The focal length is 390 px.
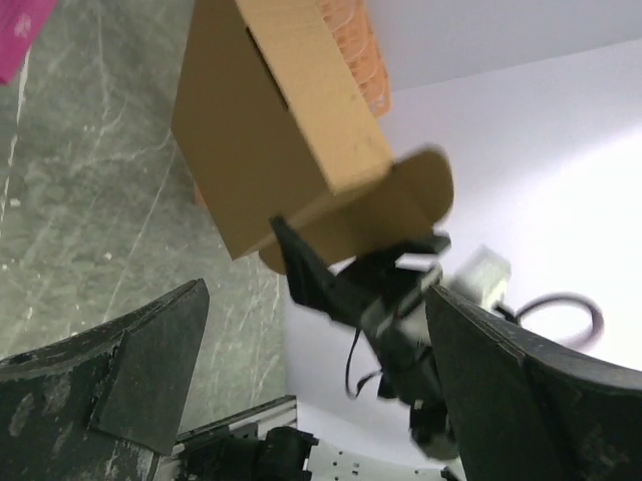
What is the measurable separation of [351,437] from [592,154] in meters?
0.755

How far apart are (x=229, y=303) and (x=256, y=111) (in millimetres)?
450

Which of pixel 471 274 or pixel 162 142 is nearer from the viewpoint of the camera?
pixel 471 274

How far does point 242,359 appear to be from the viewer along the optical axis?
69.6 cm

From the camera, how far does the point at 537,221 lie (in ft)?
2.567

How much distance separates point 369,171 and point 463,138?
690mm

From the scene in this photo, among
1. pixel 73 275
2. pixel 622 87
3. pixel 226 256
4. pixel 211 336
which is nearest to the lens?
pixel 73 275

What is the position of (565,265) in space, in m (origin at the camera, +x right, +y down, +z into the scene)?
(0.474, 0.042, 0.752)

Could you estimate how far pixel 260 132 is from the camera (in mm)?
294

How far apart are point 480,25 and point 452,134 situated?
22.0 centimetres

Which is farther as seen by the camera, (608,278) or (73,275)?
(608,278)

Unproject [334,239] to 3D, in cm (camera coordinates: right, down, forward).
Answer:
(1.5, -0.3, 39.2)

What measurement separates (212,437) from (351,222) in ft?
1.372

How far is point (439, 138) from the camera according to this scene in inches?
34.95

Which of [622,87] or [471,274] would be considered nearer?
[471,274]

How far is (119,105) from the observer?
48.4 centimetres

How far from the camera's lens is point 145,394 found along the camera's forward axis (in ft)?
0.317

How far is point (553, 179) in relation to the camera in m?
0.786

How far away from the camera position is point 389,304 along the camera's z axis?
0.287 metres

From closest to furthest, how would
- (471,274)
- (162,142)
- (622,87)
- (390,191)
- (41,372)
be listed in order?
(41,372) → (471,274) → (390,191) → (162,142) → (622,87)

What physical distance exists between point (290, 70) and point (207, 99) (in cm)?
12.3

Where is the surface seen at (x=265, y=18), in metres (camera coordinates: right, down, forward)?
(-0.036, -0.148, 0.256)

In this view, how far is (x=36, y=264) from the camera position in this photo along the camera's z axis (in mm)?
369
